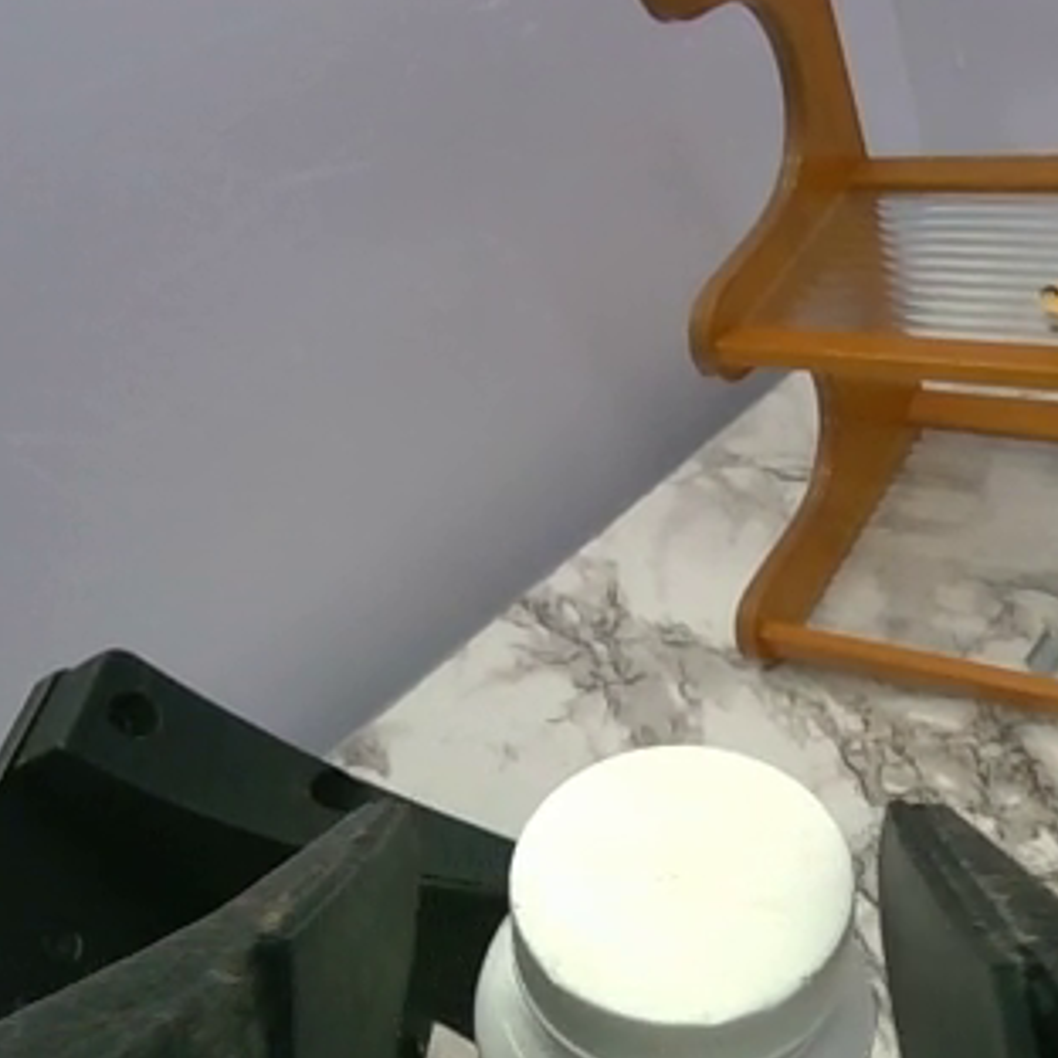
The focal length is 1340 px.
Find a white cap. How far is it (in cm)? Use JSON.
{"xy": [683, 879], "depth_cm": 14.7}
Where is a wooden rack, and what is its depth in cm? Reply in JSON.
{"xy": [886, 276], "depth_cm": 54.8}
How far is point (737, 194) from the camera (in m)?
0.767
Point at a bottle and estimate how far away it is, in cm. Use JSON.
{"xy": [676, 995], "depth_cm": 13.8}
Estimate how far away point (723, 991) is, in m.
0.139
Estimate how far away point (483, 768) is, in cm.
65.2
